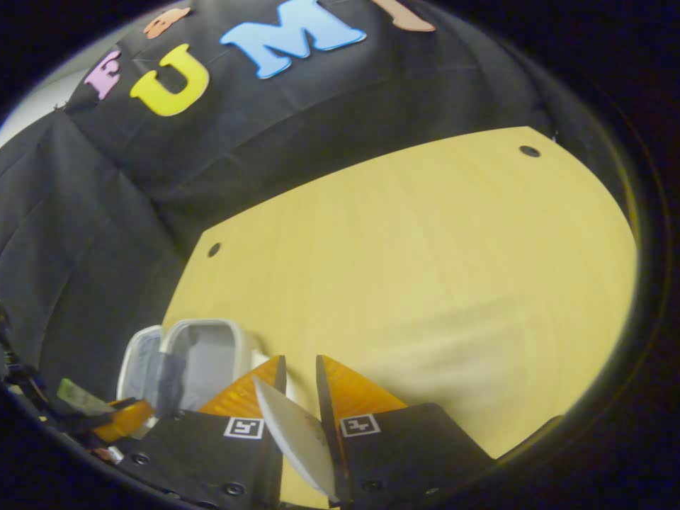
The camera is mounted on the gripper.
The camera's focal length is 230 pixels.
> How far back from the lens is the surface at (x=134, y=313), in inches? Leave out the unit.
23.9
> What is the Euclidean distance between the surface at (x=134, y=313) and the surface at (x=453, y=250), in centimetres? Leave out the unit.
107.5
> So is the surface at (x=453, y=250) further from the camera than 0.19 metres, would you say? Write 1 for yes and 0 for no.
1
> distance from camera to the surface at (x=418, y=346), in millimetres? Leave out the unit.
223
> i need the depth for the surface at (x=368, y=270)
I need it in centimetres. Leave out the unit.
31.3
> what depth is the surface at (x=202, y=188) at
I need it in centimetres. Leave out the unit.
73.2
